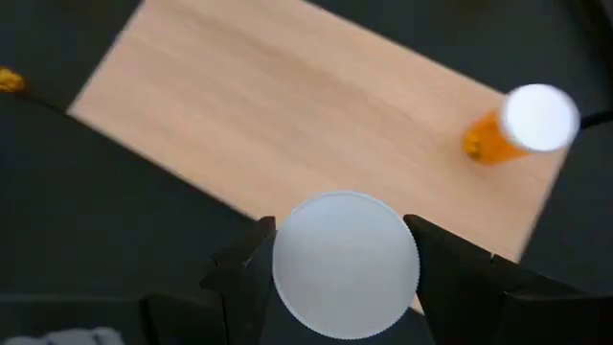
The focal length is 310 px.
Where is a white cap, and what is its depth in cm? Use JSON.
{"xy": [346, 258], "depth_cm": 9.2}
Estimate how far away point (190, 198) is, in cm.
31.0
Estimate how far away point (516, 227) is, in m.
0.25
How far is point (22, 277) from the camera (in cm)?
30.5
